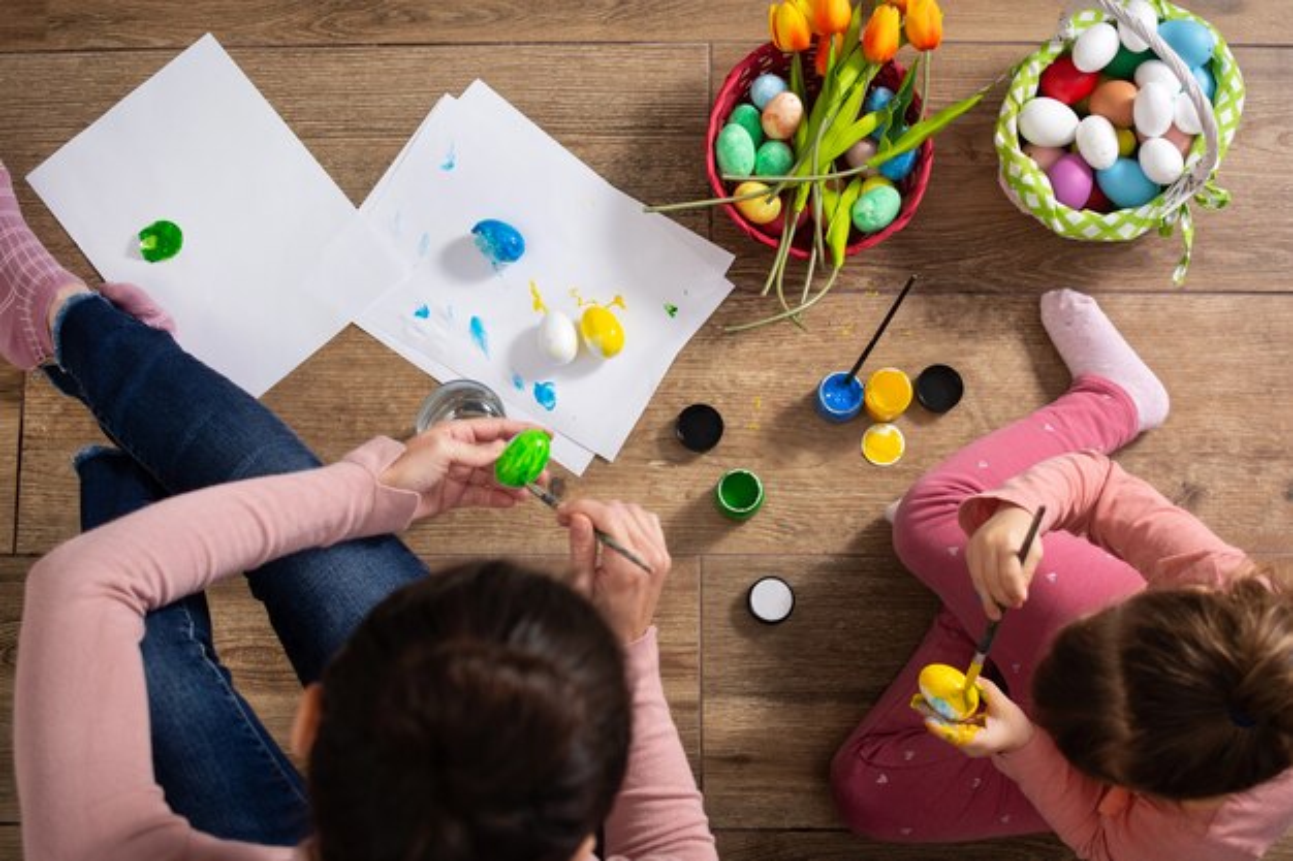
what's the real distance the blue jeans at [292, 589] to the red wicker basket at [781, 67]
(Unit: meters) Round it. It's about 0.6 m.
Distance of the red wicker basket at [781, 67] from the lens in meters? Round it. Depth: 1.6 m.
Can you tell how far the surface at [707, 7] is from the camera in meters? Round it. That's 1.7 m.
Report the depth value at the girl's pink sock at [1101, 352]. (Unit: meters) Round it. It's roughly 1.6 m from the lens.
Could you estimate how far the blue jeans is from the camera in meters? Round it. That's 1.5 m.
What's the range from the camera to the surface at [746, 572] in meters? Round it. It's 1.7 m away.
